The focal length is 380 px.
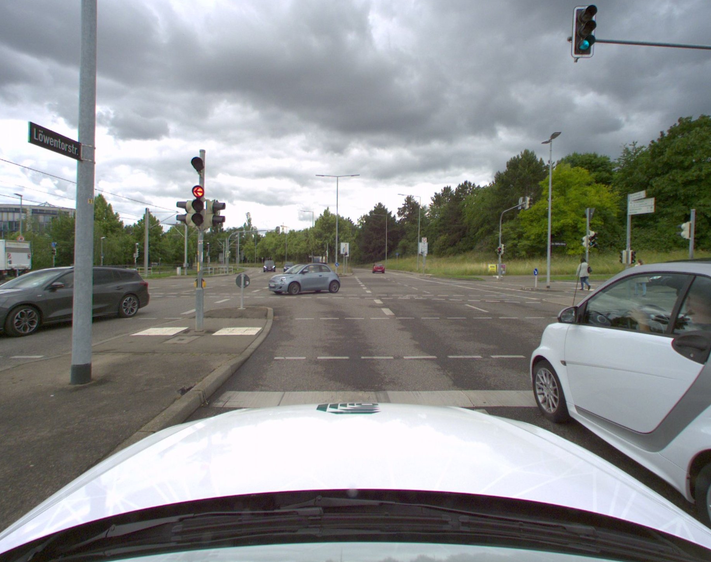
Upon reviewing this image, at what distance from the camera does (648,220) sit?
46.6 meters

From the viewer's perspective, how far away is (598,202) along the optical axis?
43.4 m

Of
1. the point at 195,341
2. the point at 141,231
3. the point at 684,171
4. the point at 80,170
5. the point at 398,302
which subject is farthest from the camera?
the point at 141,231

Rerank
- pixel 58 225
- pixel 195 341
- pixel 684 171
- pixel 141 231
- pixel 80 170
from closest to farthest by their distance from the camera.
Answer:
pixel 80 170, pixel 195 341, pixel 684 171, pixel 58 225, pixel 141 231

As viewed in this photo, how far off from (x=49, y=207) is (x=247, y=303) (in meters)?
78.8

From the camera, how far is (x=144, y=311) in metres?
10.9

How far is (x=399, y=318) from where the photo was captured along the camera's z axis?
32.7ft

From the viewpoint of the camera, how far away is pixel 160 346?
671 centimetres

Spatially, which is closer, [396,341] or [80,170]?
[80,170]

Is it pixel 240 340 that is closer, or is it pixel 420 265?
pixel 240 340

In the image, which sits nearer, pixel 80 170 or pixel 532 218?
pixel 80 170

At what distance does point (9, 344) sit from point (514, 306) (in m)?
13.2

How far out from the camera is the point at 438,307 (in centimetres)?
1253

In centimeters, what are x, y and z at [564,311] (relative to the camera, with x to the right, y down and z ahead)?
(182, 26, 338)

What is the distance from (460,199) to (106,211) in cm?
6138

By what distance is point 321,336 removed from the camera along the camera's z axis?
7693mm

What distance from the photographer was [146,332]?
798cm

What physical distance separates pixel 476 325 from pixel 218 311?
7.01m

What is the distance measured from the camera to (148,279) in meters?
11.1

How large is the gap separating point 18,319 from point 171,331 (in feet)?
10.2

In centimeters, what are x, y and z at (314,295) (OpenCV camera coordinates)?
(-190, 64, 1738)

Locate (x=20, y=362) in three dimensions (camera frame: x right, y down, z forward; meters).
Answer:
(-5.21, 1.26, 5.77)

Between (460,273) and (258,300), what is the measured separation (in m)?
29.9
